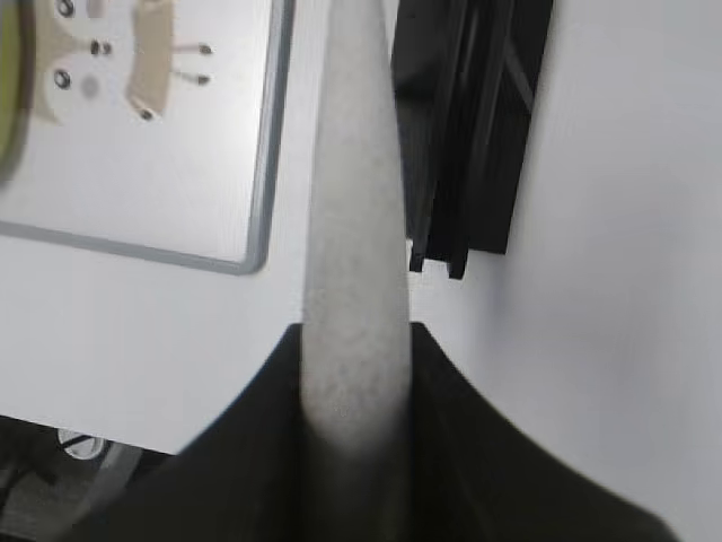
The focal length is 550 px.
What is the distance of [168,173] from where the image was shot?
1.079 ft

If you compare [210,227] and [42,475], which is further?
[42,475]

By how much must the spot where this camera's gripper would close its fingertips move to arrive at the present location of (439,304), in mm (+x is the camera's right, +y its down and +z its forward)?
(46, 6, 203)

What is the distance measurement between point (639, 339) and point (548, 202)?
0.092 metres

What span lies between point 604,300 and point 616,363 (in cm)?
3.7

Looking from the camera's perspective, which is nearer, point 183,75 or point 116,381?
point 183,75

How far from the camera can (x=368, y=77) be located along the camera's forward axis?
0.094m

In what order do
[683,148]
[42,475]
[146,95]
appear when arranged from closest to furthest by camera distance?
1. [683,148]
2. [146,95]
3. [42,475]

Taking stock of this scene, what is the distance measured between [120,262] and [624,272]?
297 mm

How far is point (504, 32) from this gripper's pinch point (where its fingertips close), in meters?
0.120

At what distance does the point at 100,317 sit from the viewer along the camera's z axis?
35.1 cm

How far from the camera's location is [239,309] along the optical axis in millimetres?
339

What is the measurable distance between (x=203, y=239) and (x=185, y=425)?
0.396ft

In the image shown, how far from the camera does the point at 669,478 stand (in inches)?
12.65

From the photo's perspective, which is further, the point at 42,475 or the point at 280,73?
the point at 42,475

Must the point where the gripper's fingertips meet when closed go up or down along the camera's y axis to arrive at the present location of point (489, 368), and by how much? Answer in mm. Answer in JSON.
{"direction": "down", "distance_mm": 44}

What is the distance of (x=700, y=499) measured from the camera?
1.053 ft

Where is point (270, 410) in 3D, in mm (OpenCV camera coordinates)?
(-14, 24, 83)

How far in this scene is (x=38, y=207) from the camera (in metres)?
0.343

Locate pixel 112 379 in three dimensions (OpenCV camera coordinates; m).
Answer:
(-0.160, 0.083, 0.356)

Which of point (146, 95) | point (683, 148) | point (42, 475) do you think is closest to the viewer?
point (683, 148)

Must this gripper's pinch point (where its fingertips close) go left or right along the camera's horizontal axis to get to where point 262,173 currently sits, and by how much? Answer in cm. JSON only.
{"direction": "left", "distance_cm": 5.8}

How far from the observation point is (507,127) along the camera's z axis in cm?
29.7

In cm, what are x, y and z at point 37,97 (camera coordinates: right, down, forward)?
(-19.3, -9.1, 33.1)

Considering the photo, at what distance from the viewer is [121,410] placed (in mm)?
358

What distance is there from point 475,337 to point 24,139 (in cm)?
29.5

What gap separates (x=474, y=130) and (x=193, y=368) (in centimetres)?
24.5
